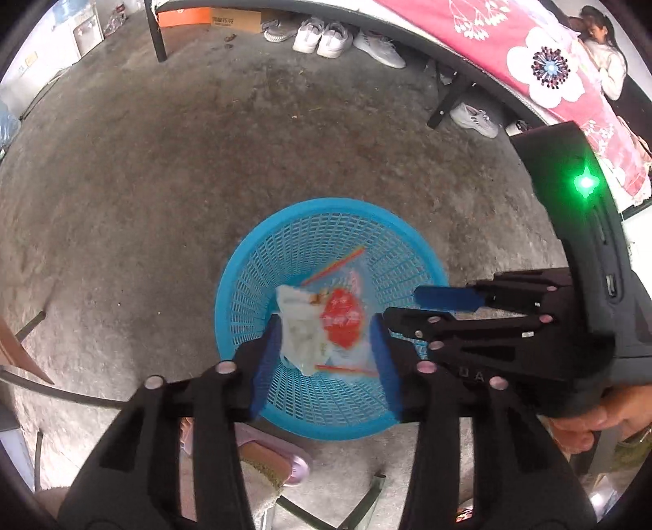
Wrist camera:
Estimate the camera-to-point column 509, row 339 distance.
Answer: 7.5 centimeters
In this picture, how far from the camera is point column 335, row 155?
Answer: 54.4 centimeters
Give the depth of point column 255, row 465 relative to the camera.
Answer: 26.2 centimeters
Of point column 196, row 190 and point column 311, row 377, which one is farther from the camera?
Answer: Point column 196, row 190
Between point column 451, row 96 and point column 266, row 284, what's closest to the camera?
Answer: Point column 266, row 284
